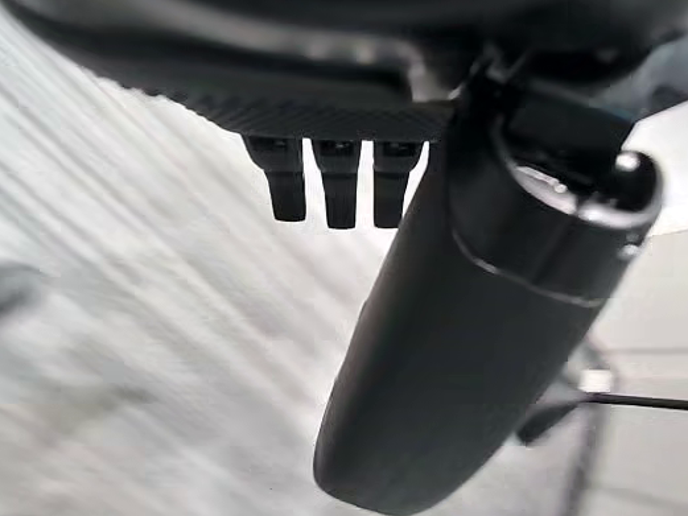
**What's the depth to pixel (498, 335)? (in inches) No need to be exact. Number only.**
3

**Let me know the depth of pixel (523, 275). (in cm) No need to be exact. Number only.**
6

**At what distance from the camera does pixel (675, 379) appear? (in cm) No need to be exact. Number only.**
108

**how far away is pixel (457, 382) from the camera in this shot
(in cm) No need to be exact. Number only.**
8

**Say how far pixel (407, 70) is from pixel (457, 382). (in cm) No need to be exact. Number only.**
6

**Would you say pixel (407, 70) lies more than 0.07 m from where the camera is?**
No.

